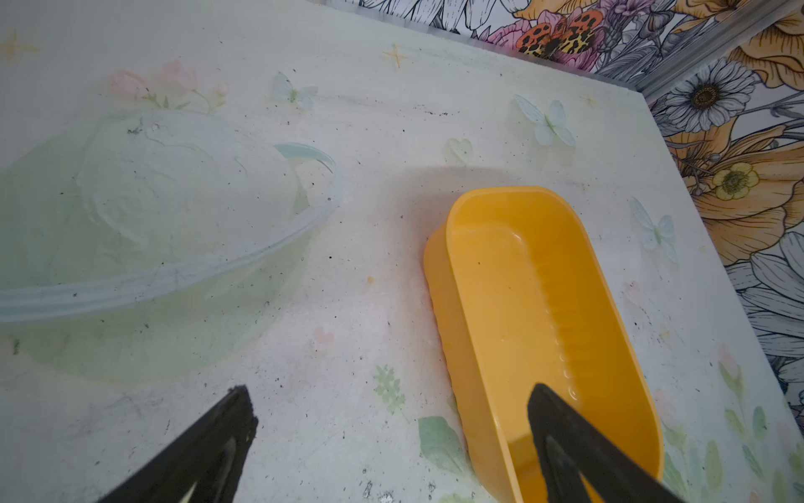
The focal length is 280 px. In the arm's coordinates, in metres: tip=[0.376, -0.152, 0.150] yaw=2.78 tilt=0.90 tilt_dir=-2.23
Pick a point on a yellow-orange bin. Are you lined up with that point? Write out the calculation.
Yellow-orange bin: pixel (529, 320)
Spot straight below the gripper: (326, 384)
Error right in the image ≈ 0.215 m
Error up in the image ≈ 0.054 m
Image right, in the arm's axes = (cos(yaw), sin(yaw)) = (cos(2.78), sin(2.78)) = (-0.935, 0.354)
Image up, in the arm's axes = (-sin(yaw), cos(yaw)) = (-0.354, -0.935)
Move = error right × image right + error up × image up = 0.215 × (-0.935, 0.354) + 0.054 × (-0.354, -0.935) = (-0.220, 0.026) m
Target = tip + move = (0.376, -0.152) + (-0.220, 0.026) = (0.156, -0.126) m
Distance to move = √((-0.220)² + 0.026²) = 0.222 m
Lined up (within 0.02 m)? 0.222 ≥ 0.02, so no
